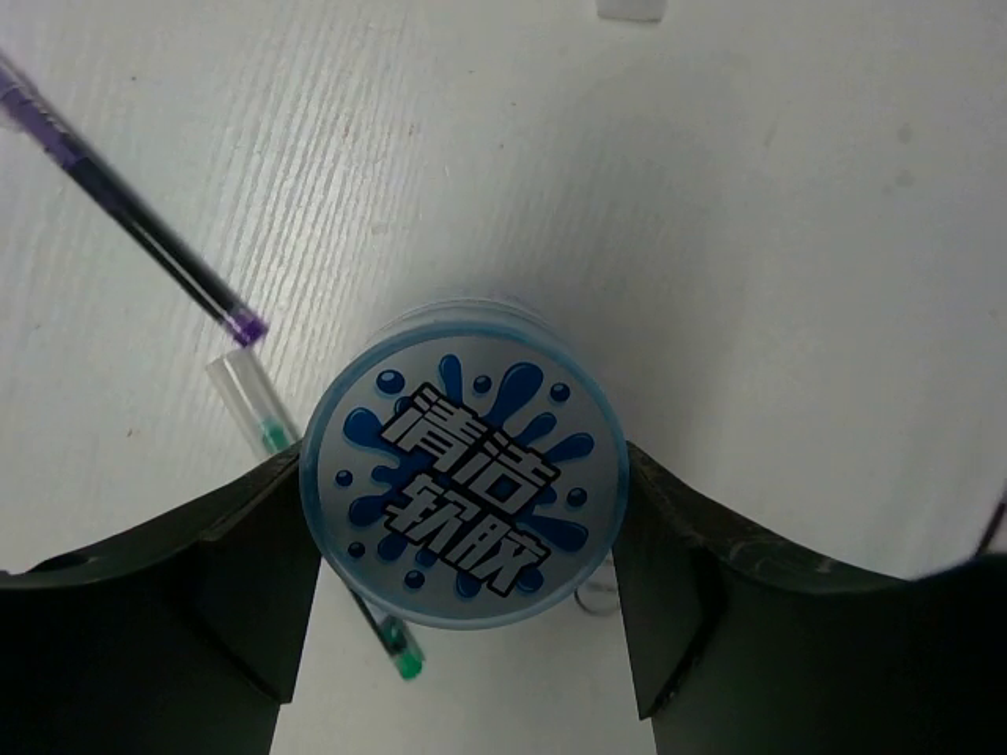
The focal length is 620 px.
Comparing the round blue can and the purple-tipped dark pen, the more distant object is the purple-tipped dark pen.
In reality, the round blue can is 6.2 cm wide.
